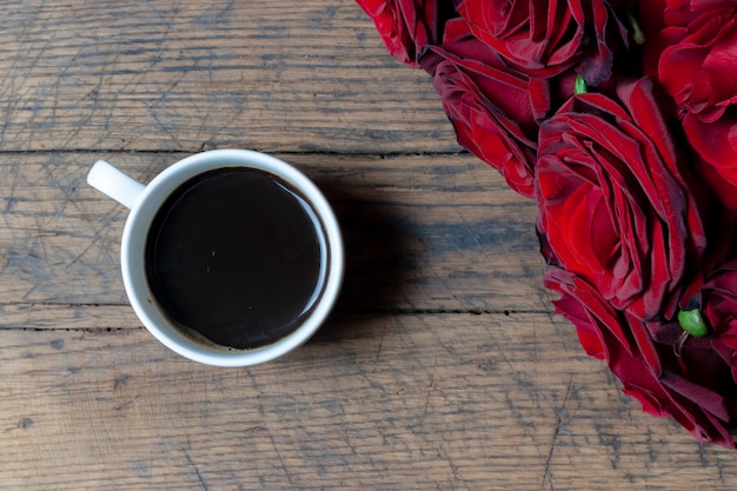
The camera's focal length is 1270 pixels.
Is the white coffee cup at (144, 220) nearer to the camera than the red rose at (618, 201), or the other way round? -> red rose
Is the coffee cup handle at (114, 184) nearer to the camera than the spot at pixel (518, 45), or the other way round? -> spot at pixel (518, 45)
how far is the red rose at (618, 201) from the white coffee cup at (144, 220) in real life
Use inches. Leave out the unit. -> 8.3
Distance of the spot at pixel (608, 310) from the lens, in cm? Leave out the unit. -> 43.4
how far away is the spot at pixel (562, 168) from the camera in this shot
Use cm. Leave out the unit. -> 41.9
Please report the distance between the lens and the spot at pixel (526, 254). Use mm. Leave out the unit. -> 547
